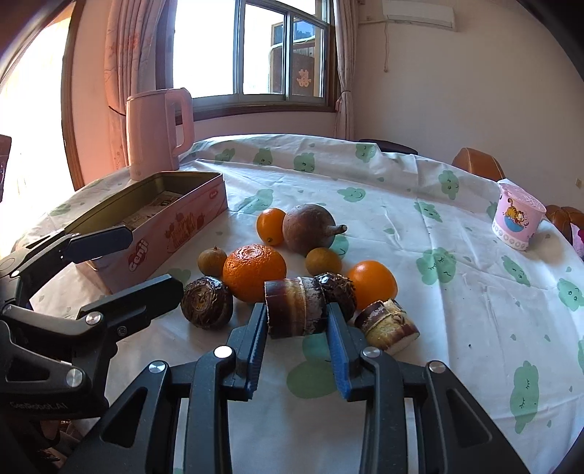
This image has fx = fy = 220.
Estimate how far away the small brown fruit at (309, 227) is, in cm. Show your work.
Actual size ≈ 4.7 cm
Opposite edges: (289, 248), (327, 210)
Size in the image = √((327 - 289)² + (248 - 210)²) = 54 px
Depth = focal length · actual size / size in the image = 220 · 4.7 / 54 = 19.1 cm
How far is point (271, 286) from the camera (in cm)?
11.5
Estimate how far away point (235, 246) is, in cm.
22.0
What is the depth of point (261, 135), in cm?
46.8
